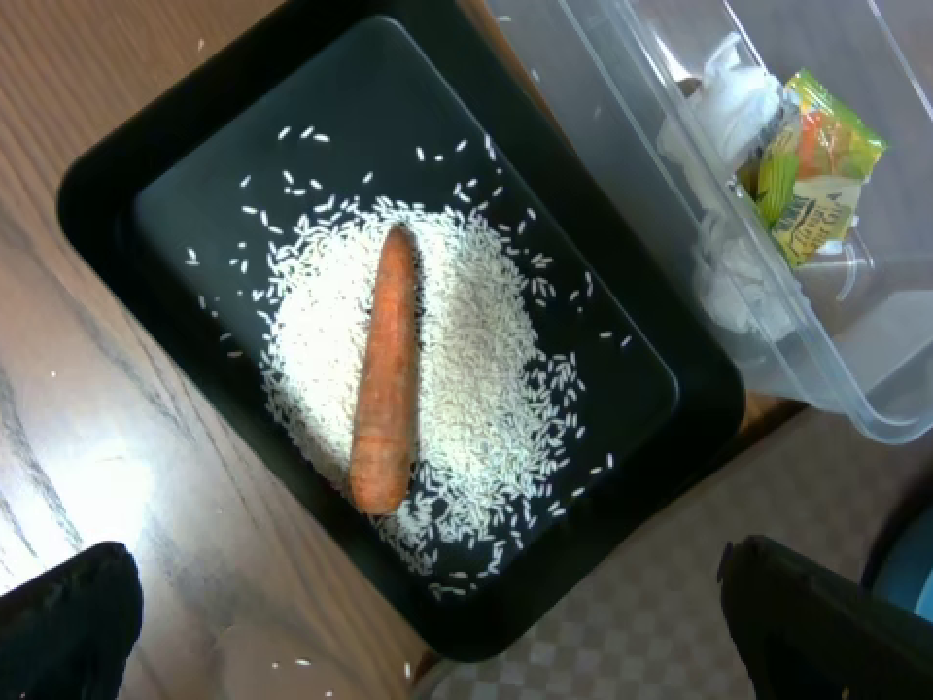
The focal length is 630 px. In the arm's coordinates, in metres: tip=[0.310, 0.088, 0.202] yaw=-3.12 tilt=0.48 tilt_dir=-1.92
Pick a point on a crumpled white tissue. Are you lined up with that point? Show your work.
Crumpled white tissue: at (733, 292)
Where the gripper would land: (343, 417)
Gap right in the picture ≈ 0.167 m
Gap up in the picture ≈ 0.059 m
Picture right, in the arm's axes = (cos(yaw), sin(yaw)) = (cos(-3.12), sin(-3.12)) = (-1.000, -0.022)
Picture up, in the arm's axes = (-sin(yaw), cos(yaw)) = (0.022, -1.000)
Move = gap right * picture right + gap up * picture up = 0.167 * (-1.000, -0.022) + 0.059 * (0.022, -1.000) = (-0.166, -0.063) m
New position = tip + move = (0.310, 0.088) + (-0.166, -0.063) = (0.144, 0.025) m
Distance to move = sqrt((-0.166)^2 + (-0.063)^2) = 0.178 m
Lined up (within 0.02 m)? 0.178 >= 0.02, so no
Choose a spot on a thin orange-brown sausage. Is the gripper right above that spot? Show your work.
Thin orange-brown sausage: at (381, 370)
Where the gripper would land: (343, 417)
Gap right in the picture ≈ 0.016 m
Gap up in the picture ≈ 0.024 m
Picture right, in the arm's axes = (cos(yaw), sin(yaw)) = (cos(-3.12), sin(-3.12)) = (-1.000, -0.022)
Picture up, in the arm's axes = (-sin(yaw), cos(yaw)) = (0.022, -1.000)
Move = gap right * picture right + gap up * picture up = 0.016 * (-1.000, -0.022) + 0.024 * (0.022, -1.000) = (-0.015, -0.024) m
New position = tip + move = (0.310, 0.088) + (-0.015, -0.024) = (0.295, 0.064) m
Distance to move = sqrt((-0.015)^2 + (-0.024)^2) = 0.028 m
Lined up (within 0.02 m)? 0.028 >= 0.02, so no
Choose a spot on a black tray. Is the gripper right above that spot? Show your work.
Black tray: at (111, 175)
Where the gripper would land: (343, 417)
Gap right in the picture ≈ -0.099 m
Gap up in the picture ≈ 0.104 m
Picture right, in the arm's axes = (cos(yaw), sin(yaw)) = (cos(-3.12), sin(-3.12)) = (-1.000, -0.022)
Picture up, in the arm's axes = (-sin(yaw), cos(yaw)) = (0.022, -1.000)
Move = gap right * picture right + gap up * picture up = -0.099 * (-1.000, -0.022) + 0.104 * (0.022, -1.000) = (0.101, -0.102) m
New position = tip + move = (0.310, 0.088) + (0.101, -0.102) = (0.411, -0.014) m
Distance to move = sqrt(0.101^2 + (-0.102)^2) = 0.144 m
Lined up (within 0.02 m)? 0.144 >= 0.02, so no
